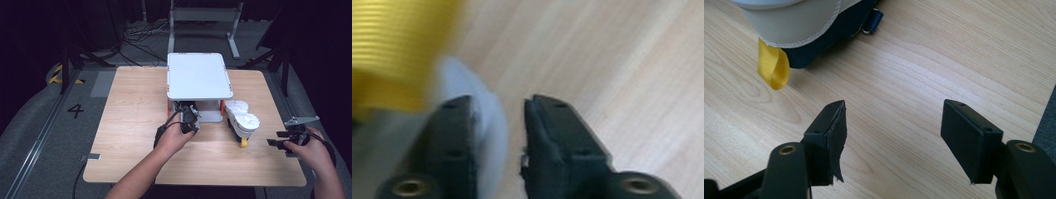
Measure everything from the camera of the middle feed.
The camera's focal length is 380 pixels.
Query: how far is the spot at pixel [701, 2] from the spot at pixel [625, 79] in real life
Result: about 6 centimetres
Query: Tell me how far into the scene the spot at pixel [488, 20] sits, measured from the camera.
Result: about 19 centimetres
Query: what depth is the spot at pixel [504, 37] at
Result: about 19 centimetres
Query: Could you estimate how much farther the spot at pixel [701, 2] is from the camera than the spot at pixel [486, 175]?
Result: about 5 centimetres
Query: When you look at this photo, can you tell me which of the two, the spot at pixel [573, 187] or the spot at pixel [625, 79], is positioned farther away from the camera that took it?
Result: the spot at pixel [625, 79]
